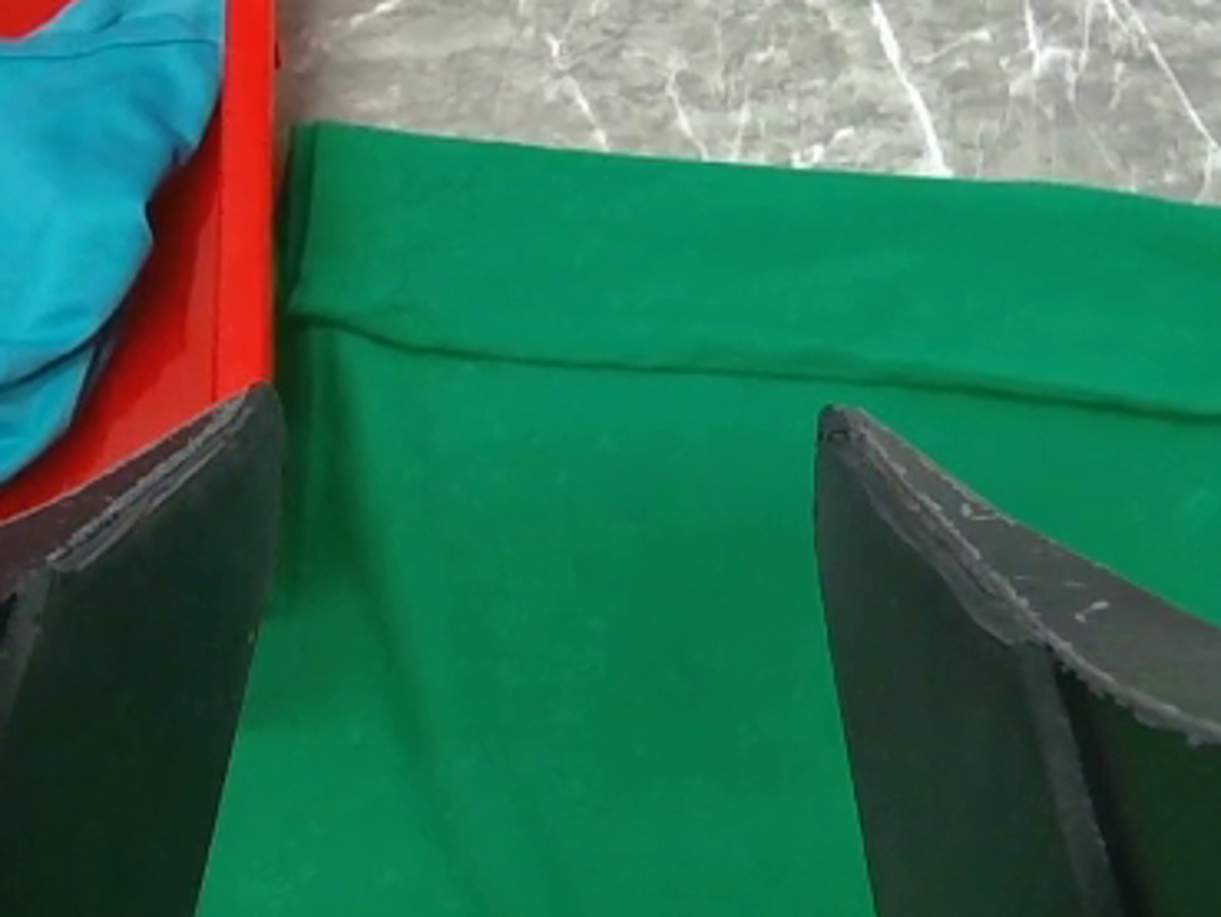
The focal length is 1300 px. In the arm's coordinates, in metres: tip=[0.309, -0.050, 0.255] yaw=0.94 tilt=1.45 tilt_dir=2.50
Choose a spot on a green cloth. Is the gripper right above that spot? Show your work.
Green cloth: pixel (541, 812)
Spot straight below the gripper: (494, 811)
Gap right in the image ≈ 0.013 m
Gap up in the image ≈ -0.001 m
Image right, in the arm's axes = (cos(yaw), sin(yaw)) = (cos(0.94), sin(0.94)) = (0.590, 0.808)
Image up, in the arm's axes = (-sin(yaw), cos(yaw)) = (-0.808, 0.590)
Move = gap right × image right + gap up × image up = 0.013 × (0.590, 0.808) + (-0.001) × (-0.808, 0.590) = (0.008, 0.010) m
Goal = tip + move = (0.309, -0.050) + (0.008, 0.010) = (0.317, -0.040) m
Distance to move = √(0.008² + 0.010²) = 0.013 m
Lined up (within 0.02 m)? 0.013 < 0.02, so yes
